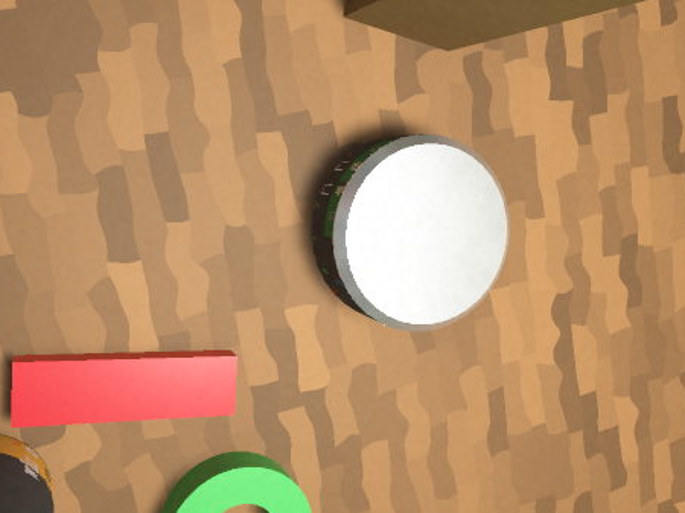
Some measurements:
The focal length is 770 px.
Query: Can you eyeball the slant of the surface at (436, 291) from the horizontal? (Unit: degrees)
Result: About 0 degrees.
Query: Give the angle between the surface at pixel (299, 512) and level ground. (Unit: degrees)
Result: About 0 degrees.
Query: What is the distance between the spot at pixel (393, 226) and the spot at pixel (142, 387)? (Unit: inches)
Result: About 4.8 inches.
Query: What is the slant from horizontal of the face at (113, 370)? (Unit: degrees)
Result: About 0 degrees.
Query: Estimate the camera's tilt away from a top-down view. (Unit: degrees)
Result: About 23 degrees.
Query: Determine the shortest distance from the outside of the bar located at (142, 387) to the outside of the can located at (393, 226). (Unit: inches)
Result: About 2.0 inches.
